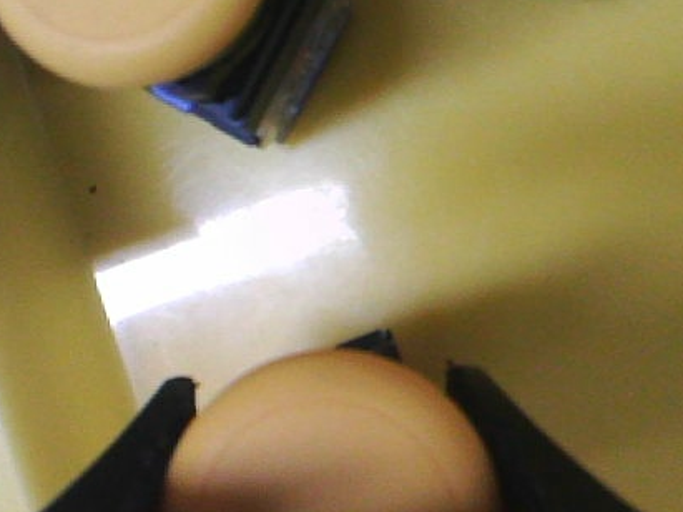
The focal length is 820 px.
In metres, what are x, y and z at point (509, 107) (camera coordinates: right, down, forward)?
(0.034, -0.030, 0.165)

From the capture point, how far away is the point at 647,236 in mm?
162

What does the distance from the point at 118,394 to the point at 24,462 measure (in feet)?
0.082

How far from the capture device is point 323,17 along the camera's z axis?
149 mm

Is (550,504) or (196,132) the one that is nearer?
(550,504)

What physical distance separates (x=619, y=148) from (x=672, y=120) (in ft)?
0.036

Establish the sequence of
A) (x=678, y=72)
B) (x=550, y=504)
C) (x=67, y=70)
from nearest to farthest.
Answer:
(x=550, y=504)
(x=67, y=70)
(x=678, y=72)

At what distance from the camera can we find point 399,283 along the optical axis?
0.555 feet

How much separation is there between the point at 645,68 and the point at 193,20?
0.100 m

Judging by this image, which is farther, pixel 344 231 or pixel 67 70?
pixel 344 231

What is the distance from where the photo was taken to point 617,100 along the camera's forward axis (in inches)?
6.36

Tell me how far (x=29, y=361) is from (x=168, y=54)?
9.0 centimetres

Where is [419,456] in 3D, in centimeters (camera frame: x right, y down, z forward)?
(0.8, 2.0, 8.4)

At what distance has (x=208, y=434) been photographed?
88mm

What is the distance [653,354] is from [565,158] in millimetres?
42

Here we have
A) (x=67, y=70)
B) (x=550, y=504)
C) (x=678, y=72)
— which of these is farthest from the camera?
(x=678, y=72)

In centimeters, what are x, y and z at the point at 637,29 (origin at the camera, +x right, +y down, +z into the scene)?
(5.8, -4.4, 16.1)

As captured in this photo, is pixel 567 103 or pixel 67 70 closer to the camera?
pixel 67 70

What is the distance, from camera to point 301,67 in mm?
152

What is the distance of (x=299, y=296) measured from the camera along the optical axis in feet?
0.567

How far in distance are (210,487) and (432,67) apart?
0.108 meters

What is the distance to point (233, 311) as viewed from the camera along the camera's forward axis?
6.91 inches

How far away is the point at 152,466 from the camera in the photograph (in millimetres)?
89
